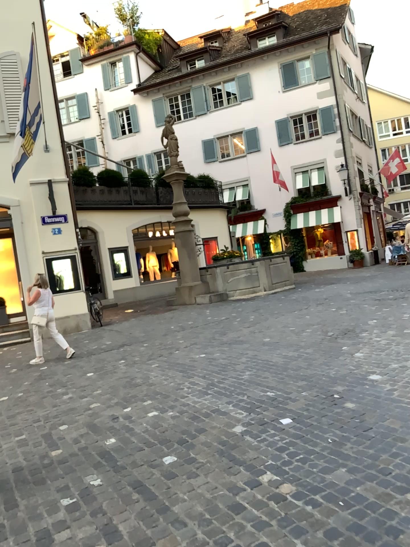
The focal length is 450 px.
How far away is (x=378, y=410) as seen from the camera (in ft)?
11.3

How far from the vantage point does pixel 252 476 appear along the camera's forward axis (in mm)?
2734

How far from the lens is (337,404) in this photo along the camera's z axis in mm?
3668

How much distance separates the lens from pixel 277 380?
443 cm

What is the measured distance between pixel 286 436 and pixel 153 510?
1116 millimetres

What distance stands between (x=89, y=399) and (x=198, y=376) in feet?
3.82

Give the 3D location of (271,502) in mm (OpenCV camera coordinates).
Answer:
(362, 1265, 2451)

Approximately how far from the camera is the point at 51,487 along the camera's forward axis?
2.95 m

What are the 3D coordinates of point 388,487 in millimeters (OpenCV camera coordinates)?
(987, 1173, 2428)

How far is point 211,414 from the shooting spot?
3807 millimetres

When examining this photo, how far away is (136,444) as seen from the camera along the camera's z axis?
3422mm

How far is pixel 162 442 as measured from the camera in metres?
3.40

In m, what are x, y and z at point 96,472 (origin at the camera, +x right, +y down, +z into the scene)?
(-0.73, 1.38, 3.06)

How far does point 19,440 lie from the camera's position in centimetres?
385
